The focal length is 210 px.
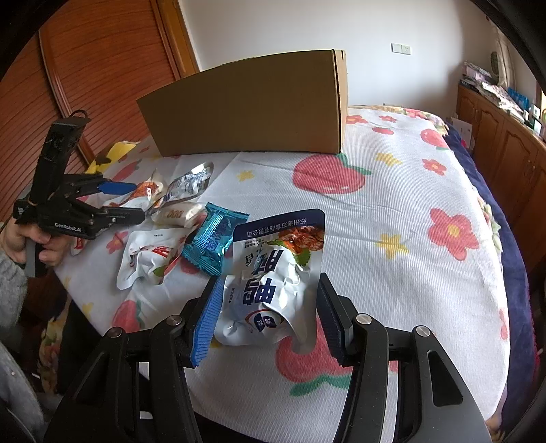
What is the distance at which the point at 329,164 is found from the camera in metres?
0.216

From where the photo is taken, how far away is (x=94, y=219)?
0.151 m

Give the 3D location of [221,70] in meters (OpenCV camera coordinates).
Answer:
(-0.052, -0.175, 0.185)

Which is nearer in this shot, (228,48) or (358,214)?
(358,214)

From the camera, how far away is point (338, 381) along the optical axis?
83 millimetres

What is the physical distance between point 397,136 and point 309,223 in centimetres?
23.9

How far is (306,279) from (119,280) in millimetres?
149

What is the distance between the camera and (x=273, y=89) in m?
0.189

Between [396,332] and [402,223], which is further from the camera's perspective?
[402,223]

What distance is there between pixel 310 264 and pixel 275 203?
86mm

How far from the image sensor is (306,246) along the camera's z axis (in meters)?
0.121

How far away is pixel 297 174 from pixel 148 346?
0.642 ft

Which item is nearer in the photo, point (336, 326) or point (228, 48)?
point (336, 326)

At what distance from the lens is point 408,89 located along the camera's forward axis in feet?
4.097

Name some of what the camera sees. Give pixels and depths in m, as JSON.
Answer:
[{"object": "bed", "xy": [392, 204], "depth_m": 0.159}, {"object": "blue-white packet", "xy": [273, 276], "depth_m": 0.106}]

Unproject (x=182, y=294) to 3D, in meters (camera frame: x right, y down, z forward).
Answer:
(-0.062, 0.050, 0.137)

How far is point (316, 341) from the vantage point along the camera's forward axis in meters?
0.102

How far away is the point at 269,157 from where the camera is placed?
248 millimetres
